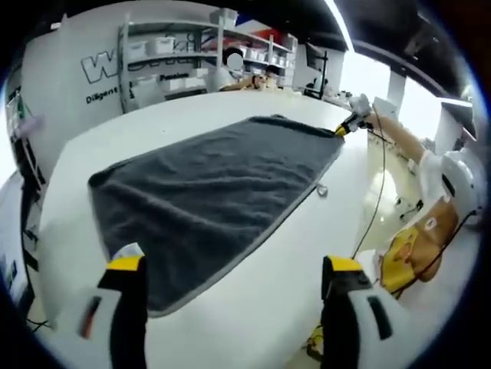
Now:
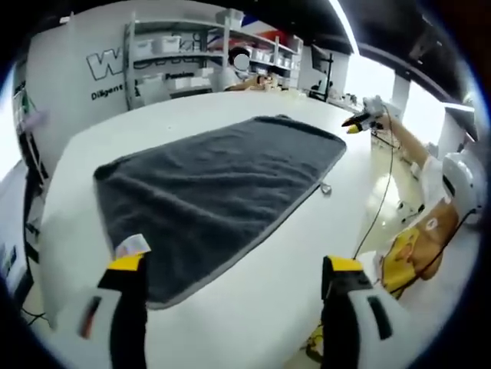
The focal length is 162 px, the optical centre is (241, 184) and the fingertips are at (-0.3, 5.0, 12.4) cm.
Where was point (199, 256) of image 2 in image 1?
[194, 262]
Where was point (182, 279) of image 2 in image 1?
[177, 288]
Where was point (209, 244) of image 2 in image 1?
[203, 251]
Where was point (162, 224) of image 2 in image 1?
[156, 232]
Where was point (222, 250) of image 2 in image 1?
[216, 258]
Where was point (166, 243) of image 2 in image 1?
[161, 250]
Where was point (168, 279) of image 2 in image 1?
[165, 287]
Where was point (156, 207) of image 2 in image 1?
[149, 214]
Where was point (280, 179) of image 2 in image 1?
[275, 182]
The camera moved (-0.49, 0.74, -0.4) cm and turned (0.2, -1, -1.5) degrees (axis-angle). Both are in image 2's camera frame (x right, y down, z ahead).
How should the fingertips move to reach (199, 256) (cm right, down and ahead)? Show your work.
Match in image 1: (194, 262)
Lens distortion: too large to triangulate
Depth ≈ 16.9 cm
Right of the camera ≈ -4.8 cm
Down from the camera ≈ 8.3 cm
Offset = (right, down, depth) − fingertips = (-4.8, 8.3, 16.9) − (-0.3, 5.0, 12.4) = (-4.5, 3.3, 4.5) cm
Between the fingers? no
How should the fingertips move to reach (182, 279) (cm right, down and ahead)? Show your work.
Match in image 1: (177, 288)
Lens distortion: too large to triangulate
Depth ≈ 14.5 cm
Right of the camera ≈ -6.4 cm
Down from the camera ≈ 10.3 cm
Offset = (right, down, depth) − fingertips = (-6.4, 10.3, 14.5) − (-0.3, 5.0, 12.4) = (-6.1, 5.3, 2.1) cm
Between the fingers? no
